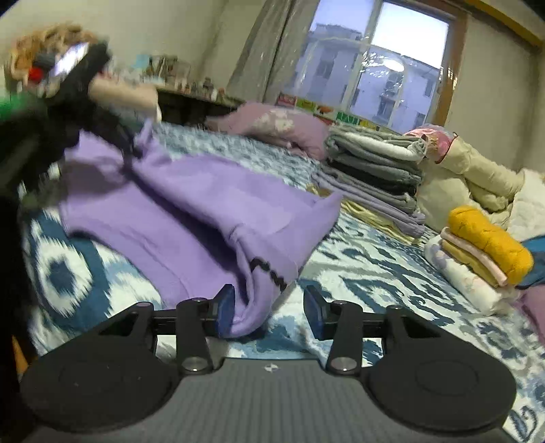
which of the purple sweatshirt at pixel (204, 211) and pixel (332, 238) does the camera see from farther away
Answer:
pixel (332, 238)
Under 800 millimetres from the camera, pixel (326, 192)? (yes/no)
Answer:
yes
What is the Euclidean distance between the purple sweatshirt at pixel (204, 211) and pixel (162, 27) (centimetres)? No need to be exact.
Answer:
224 centimetres
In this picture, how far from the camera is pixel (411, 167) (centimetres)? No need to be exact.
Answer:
47 centimetres
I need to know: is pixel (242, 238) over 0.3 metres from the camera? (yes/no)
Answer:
no
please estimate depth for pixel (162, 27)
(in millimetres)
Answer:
1455 millimetres
